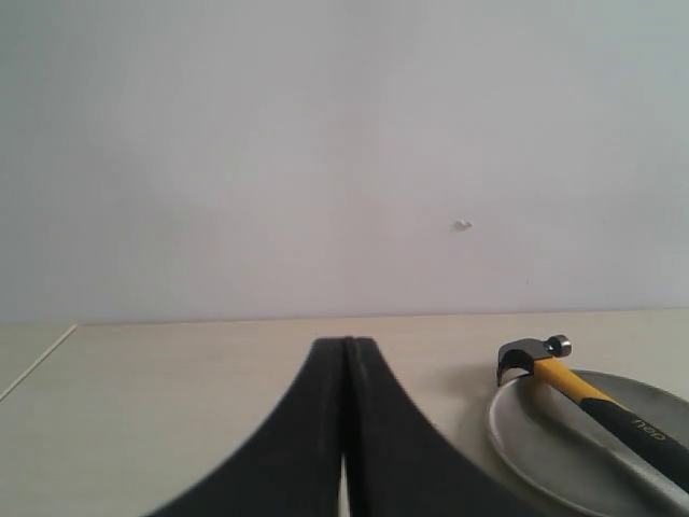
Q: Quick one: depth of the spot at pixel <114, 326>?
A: Approximately 28.3 inches.
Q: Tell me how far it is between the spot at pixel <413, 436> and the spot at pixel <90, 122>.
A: Approximately 25.7 inches.
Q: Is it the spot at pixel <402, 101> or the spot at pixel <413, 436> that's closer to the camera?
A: The spot at pixel <413, 436>.
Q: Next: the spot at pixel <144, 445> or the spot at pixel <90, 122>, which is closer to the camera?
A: The spot at pixel <144, 445>.
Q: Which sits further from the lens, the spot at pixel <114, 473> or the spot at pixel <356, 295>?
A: The spot at pixel <356, 295>.
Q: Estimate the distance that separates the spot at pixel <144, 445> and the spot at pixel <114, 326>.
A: Approximately 10.8 inches.
